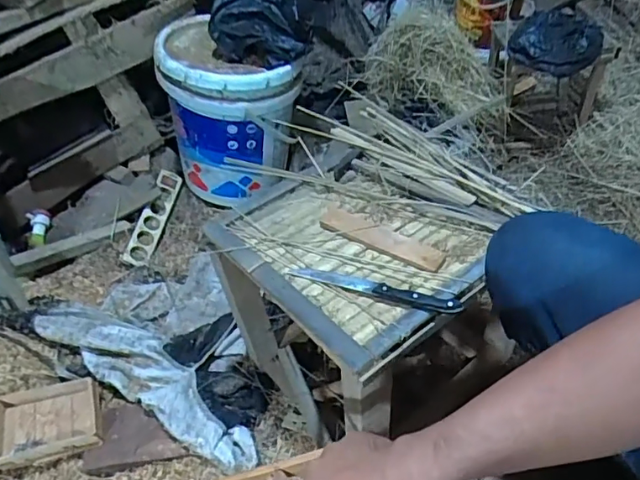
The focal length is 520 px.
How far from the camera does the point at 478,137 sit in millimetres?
1344

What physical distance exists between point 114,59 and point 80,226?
15.57 inches

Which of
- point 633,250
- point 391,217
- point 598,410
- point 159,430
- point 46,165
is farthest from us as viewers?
point 46,165

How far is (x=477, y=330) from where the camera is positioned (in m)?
0.956

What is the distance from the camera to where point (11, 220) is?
4.263 feet

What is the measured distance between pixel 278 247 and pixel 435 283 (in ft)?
0.731

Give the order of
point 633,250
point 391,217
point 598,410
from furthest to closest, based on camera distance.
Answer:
point 391,217 > point 633,250 > point 598,410

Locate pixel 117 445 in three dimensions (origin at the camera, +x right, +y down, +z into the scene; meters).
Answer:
(-0.340, 0.353, 0.898)

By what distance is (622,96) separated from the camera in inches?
58.06

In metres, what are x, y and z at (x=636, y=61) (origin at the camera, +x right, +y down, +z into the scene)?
(0.990, -0.552, 1.597)

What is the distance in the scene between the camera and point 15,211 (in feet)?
4.367

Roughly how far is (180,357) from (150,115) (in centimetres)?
75.7

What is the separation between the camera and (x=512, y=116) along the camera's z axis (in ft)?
4.476

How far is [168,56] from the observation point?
1.172 m

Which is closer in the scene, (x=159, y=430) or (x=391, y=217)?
(x=391, y=217)

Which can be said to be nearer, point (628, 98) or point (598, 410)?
point (598, 410)

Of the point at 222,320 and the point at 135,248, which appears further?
the point at 135,248

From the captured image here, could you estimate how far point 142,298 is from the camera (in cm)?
113.5

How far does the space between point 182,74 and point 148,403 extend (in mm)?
649

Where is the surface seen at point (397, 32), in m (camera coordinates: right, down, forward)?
(0.222, -0.559, 1.484)

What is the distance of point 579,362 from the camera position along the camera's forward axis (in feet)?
1.127

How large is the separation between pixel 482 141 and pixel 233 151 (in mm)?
633

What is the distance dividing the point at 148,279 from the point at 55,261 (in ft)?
0.824
